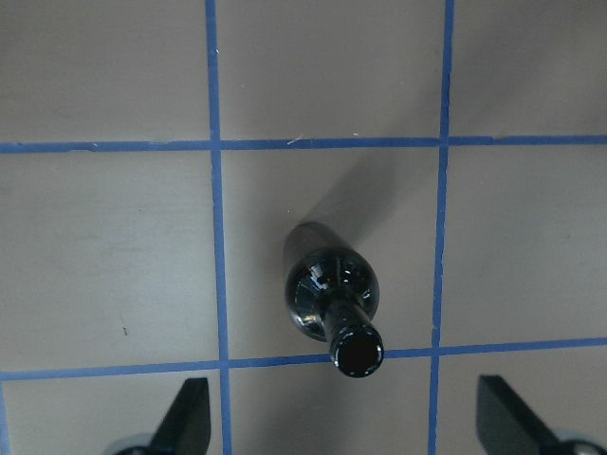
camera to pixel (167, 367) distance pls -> 455 mm
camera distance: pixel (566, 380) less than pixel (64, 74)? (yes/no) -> No
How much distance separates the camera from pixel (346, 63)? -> 421 mm
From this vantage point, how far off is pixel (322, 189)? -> 439 mm
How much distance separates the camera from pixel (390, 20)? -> 418 mm
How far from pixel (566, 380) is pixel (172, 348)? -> 443 mm
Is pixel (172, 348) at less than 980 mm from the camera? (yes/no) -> Yes
